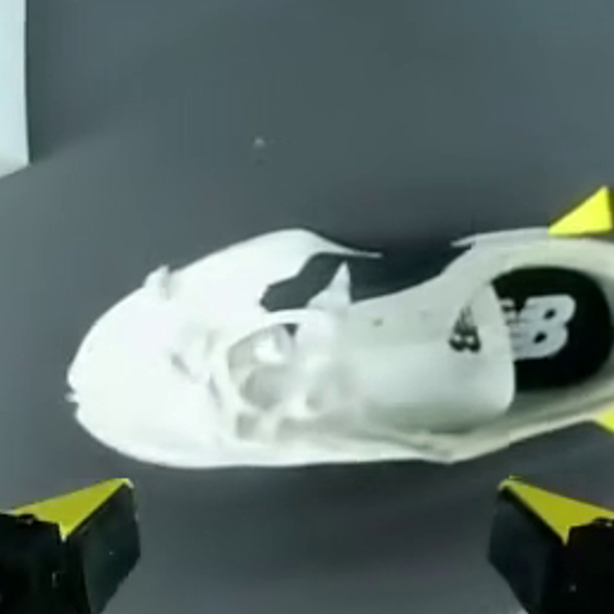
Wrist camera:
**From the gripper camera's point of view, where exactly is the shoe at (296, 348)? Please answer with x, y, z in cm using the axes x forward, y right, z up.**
(18.9, -1.0, -1.7)

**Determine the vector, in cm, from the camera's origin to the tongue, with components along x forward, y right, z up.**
(17.8, 4.0, -2.5)

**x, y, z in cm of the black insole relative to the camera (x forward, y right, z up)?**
(22.0, 11.3, -0.7)

